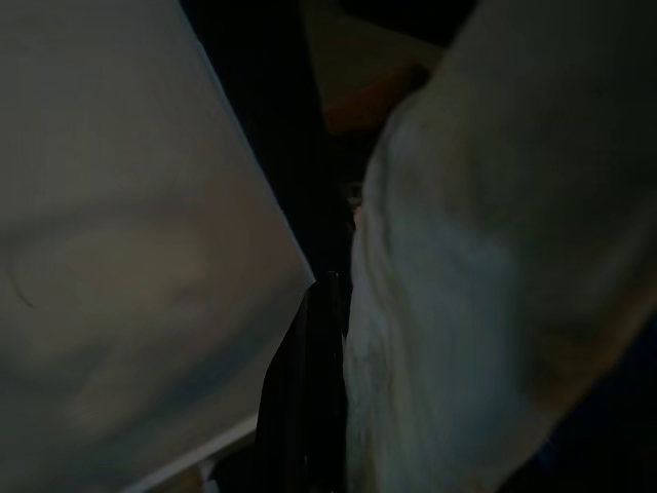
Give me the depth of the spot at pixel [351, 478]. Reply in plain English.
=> Maybe 6.9 cm.
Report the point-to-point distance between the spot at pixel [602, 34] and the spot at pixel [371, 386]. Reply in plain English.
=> They're about 10.5 cm apart.
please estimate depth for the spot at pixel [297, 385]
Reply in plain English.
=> Around 7.2 cm.
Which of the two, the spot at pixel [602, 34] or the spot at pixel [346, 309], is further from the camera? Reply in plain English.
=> The farther one is the spot at pixel [602, 34].
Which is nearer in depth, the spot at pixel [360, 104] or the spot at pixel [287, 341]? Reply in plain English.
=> The nearer one is the spot at pixel [287, 341].
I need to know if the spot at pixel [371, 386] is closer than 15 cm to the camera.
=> Yes.
